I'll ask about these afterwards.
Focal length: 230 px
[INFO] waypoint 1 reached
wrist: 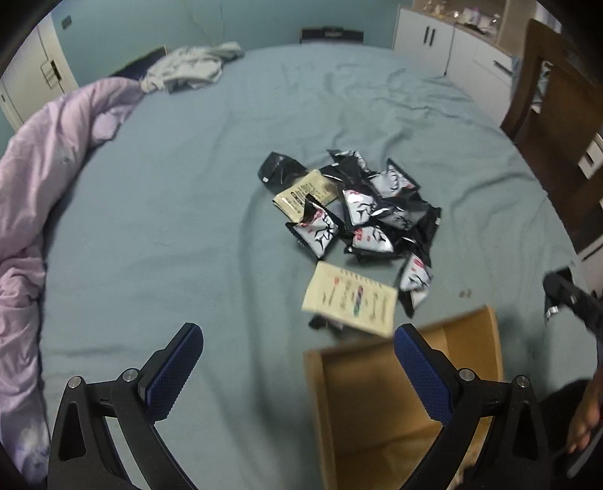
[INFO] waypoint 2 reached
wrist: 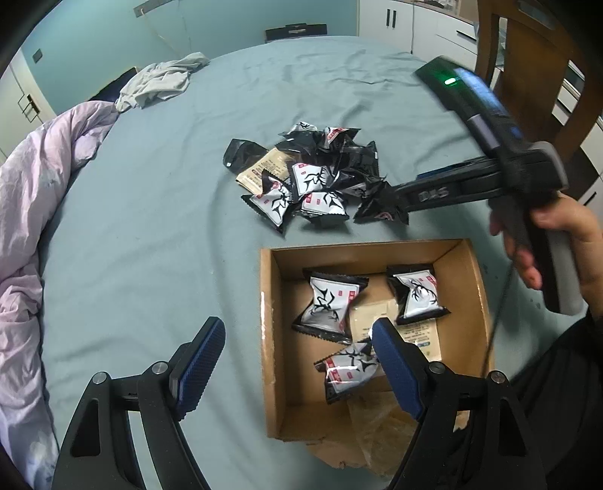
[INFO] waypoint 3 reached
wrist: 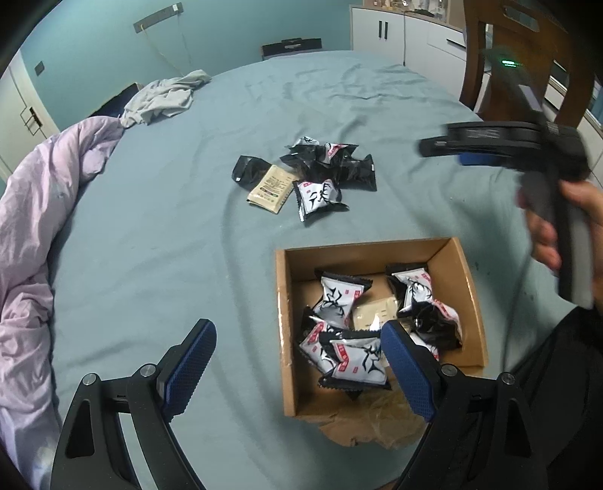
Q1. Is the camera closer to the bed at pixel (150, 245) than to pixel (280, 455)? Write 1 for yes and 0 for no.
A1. 0

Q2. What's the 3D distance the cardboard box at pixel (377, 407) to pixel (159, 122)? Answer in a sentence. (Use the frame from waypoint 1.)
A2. It comes to 62.9 cm.

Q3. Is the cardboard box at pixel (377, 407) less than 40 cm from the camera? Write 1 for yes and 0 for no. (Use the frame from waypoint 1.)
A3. 1

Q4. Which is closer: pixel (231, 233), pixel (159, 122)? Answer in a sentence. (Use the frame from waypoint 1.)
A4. Pixel (231, 233) is in front.

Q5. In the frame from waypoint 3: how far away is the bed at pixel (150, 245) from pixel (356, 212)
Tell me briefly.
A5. Close to 29.9 cm.

